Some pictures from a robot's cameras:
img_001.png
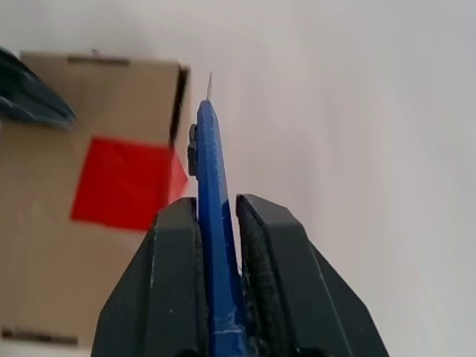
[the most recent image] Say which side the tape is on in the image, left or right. Left.
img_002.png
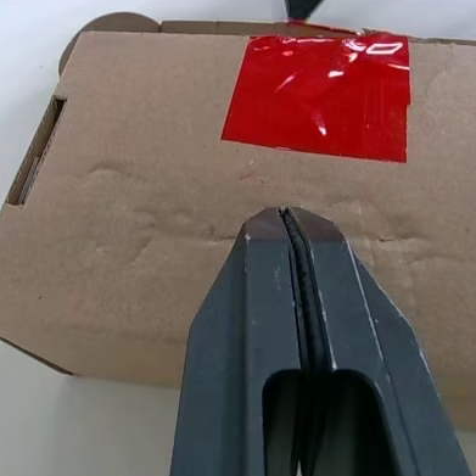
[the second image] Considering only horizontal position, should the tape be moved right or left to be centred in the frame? Left.
